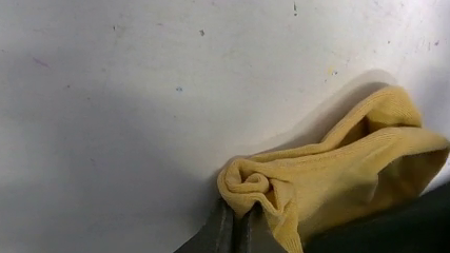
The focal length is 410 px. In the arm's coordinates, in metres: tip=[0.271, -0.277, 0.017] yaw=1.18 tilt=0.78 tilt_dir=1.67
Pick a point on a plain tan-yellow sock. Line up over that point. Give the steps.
Plain tan-yellow sock: pixel (378, 158)
Spot straight below the gripper: (229, 199)
Error right in the picture ≈ 0.063 m
Error up in the picture ≈ 0.003 m
Picture right, in the arm's axes = (cos(yaw), sin(yaw)) = (cos(1.18), sin(1.18)) = (0.381, 0.925)
Picture up, in the arm's axes = (-sin(yaw), cos(yaw)) = (-0.925, 0.381)
Move = error right × picture right + error up × picture up = 0.063 × (0.381, 0.925) + 0.003 × (-0.925, 0.381) = (0.021, 0.059) m
New position = tip + move = (0.271, -0.277) + (0.021, 0.059) = (0.292, -0.218) m
Distance to move = √(0.021² + 0.059²) = 0.063 m
Lined up already (within 0.02 m)? 0.063 ≥ 0.02, so no
